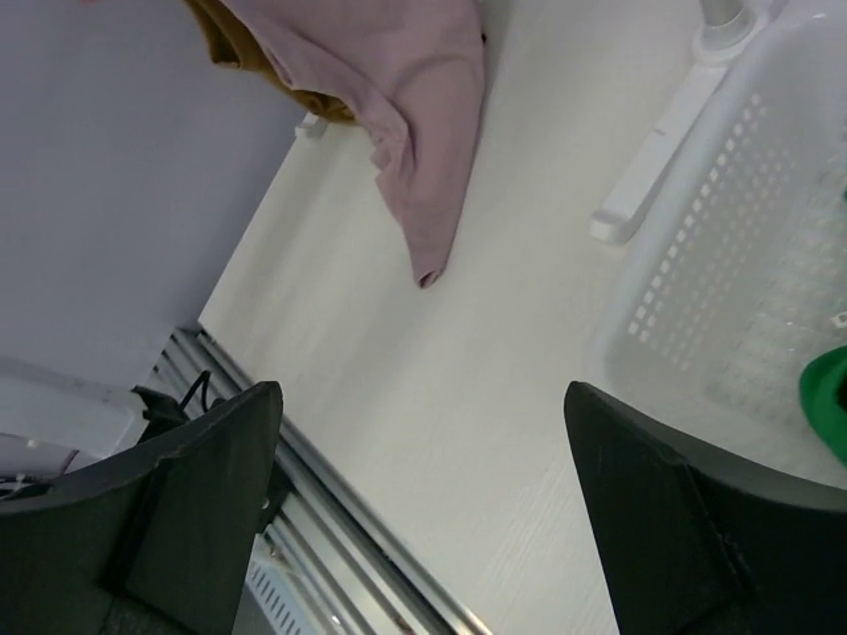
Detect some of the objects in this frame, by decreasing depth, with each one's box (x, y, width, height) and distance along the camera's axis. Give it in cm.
brown cloth: [184, 0, 171, 124]; 57.6 cm
pink cloth: [224, 0, 260, 287]; 55.6 cm
white metal stand: [589, 0, 198, 245]; 39.9 cm
white plastic basket: [588, 0, 259, 487]; 35.0 cm

